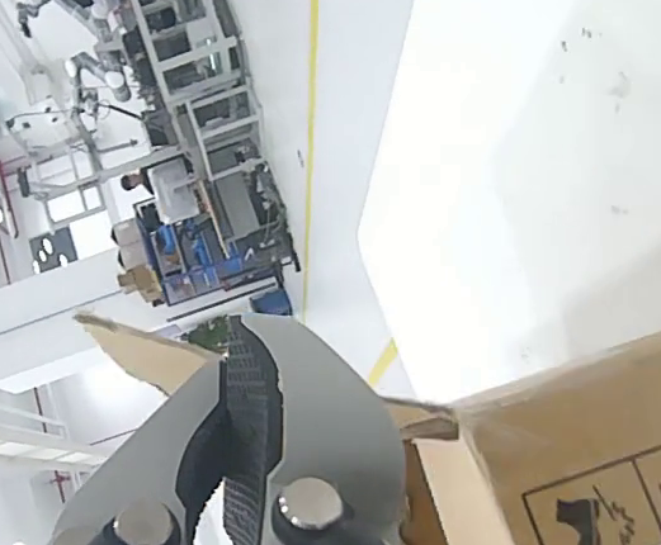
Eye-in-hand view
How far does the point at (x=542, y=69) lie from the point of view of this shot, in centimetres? Roughly 37.4 centimetres
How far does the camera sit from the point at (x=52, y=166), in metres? Roughly 6.478 metres
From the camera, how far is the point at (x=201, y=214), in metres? Roughly 5.393 metres
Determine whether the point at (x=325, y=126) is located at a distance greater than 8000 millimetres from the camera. No
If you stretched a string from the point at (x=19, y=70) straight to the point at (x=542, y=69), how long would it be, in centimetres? Roughly 686.4 centimetres
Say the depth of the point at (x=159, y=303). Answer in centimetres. Roughly 537.0 centimetres
